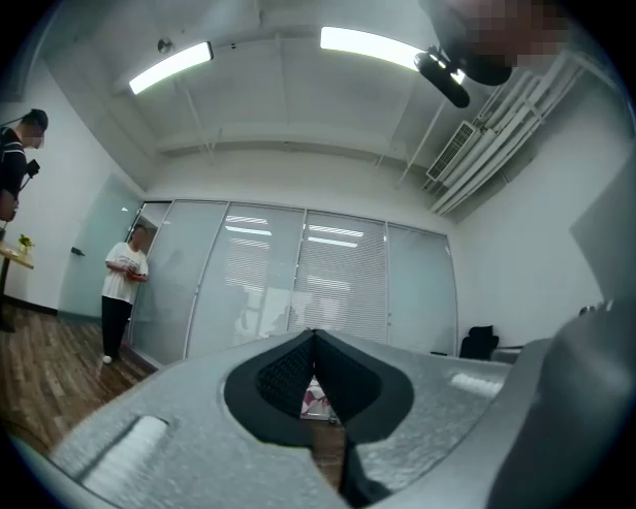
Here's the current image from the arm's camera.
The camera is separated from the spot at pixel (377, 184) by 229 centimeters.
The spot at pixel (374, 169) appears at a camera distance of 240 centimeters.
Measured from the camera, the spot at pixel (359, 196) is 217 centimeters away.
The distance of the spot at pixel (359, 196) from the spot at pixel (374, 169) is about 74 centimeters.
The distance between the lens and the spot at pixel (387, 132) is 183 centimeters.
